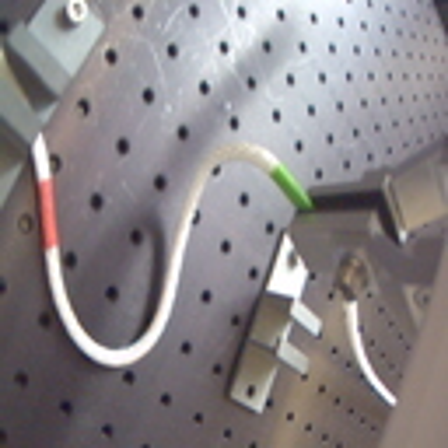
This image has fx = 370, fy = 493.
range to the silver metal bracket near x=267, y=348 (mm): 207
